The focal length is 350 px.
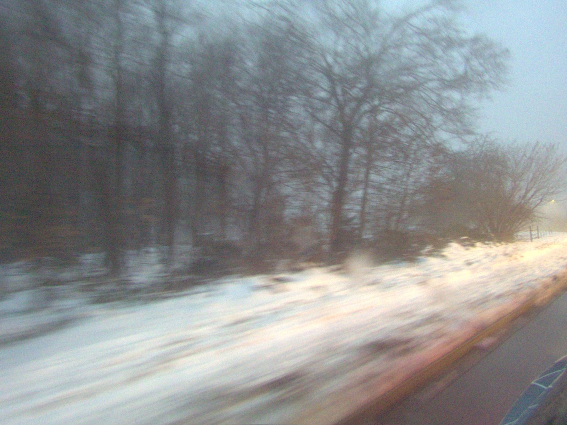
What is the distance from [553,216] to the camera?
1068 inches

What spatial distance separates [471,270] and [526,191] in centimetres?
1241

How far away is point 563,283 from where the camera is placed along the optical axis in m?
7.71

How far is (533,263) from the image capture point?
10.3m

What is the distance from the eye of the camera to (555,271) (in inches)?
325

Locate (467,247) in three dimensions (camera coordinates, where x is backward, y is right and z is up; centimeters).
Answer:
(-1202, 602, -109)

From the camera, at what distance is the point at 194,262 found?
7040mm

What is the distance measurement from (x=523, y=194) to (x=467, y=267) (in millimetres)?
10907

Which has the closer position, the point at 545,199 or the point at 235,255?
the point at 235,255

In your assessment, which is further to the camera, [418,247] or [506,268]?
[418,247]

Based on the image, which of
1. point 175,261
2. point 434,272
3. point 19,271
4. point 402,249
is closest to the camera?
point 175,261

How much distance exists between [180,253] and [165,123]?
8.95 feet

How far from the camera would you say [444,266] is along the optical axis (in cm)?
884

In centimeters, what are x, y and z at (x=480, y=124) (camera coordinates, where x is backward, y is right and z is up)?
(-1786, 959, 417)

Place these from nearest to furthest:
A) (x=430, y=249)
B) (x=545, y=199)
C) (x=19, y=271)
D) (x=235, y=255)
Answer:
(x=235, y=255) → (x=430, y=249) → (x=19, y=271) → (x=545, y=199)

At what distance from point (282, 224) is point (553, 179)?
15708 mm

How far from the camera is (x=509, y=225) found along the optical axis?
19267 millimetres

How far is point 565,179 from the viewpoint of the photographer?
1872cm

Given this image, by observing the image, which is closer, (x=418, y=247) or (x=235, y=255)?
(x=235, y=255)

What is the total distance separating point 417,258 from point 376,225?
5.51 ft

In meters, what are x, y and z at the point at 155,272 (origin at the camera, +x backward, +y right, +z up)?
(-12.40, -4.62, -2.07)

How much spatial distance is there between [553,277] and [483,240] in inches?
253

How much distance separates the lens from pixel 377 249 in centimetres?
1291
